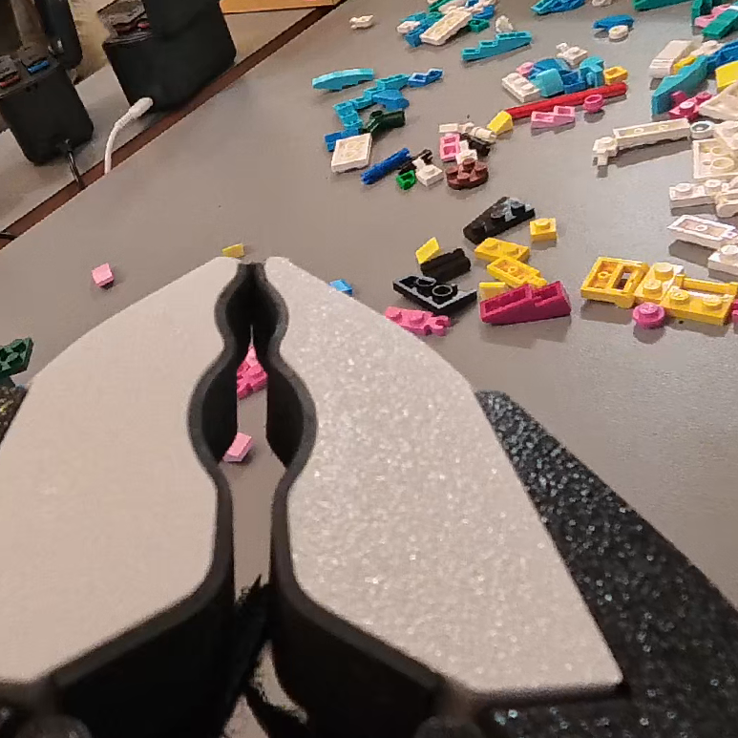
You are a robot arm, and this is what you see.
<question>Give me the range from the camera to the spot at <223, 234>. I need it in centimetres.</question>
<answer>32.7 cm</answer>
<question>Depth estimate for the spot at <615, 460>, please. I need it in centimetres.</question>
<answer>19.9 cm</answer>
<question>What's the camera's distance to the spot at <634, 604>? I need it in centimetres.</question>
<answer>7.7 cm</answer>
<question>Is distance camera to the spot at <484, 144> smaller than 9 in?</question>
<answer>no</answer>
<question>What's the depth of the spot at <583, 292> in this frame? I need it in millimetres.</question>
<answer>238 mm</answer>
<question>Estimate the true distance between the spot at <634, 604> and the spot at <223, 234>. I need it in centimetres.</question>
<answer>27.8 cm</answer>
